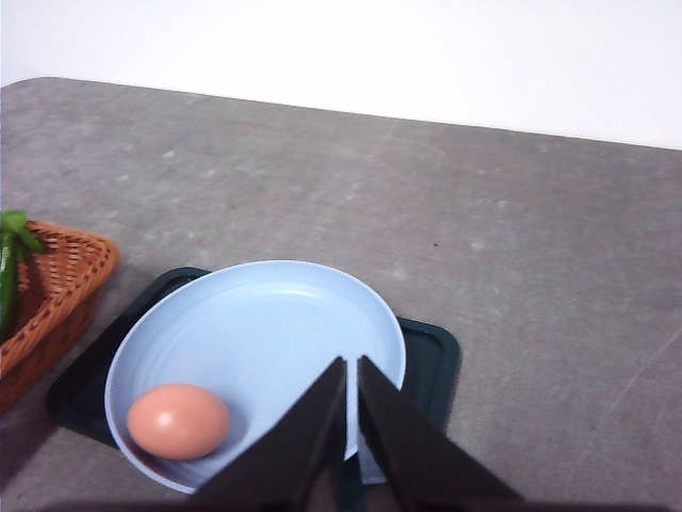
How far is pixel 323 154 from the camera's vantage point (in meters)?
0.64

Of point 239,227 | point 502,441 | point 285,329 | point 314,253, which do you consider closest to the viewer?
point 502,441

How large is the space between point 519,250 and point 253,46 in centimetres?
51.8

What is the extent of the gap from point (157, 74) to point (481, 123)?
21.49 inches

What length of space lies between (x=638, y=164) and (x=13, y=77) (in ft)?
3.57

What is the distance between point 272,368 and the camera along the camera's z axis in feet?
1.16

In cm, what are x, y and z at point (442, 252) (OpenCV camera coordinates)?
(9.1, -0.3, 47.4)

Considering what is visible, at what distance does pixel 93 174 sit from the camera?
60.4 centimetres

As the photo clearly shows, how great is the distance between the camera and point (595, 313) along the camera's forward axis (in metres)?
0.41

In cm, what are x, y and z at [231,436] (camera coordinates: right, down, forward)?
(-7.6, 11.7, 31.3)

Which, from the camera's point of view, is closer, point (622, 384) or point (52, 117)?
point (622, 384)

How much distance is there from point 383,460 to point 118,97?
0.88 m

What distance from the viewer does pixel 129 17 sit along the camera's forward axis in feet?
2.56

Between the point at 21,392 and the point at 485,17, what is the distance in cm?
62.9

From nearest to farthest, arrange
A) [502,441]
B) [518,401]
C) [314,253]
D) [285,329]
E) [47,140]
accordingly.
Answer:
[502,441], [518,401], [285,329], [314,253], [47,140]

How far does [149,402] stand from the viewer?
11.26 inches

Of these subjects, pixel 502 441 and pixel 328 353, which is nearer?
pixel 502 441

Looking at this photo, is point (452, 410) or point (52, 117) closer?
point (452, 410)

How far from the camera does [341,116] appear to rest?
735 millimetres

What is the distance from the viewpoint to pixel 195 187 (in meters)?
0.58

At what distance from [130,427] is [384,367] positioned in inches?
6.44

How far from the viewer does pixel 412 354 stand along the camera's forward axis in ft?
1.21

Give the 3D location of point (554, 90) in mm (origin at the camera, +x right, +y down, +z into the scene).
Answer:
(269, -217, 639)
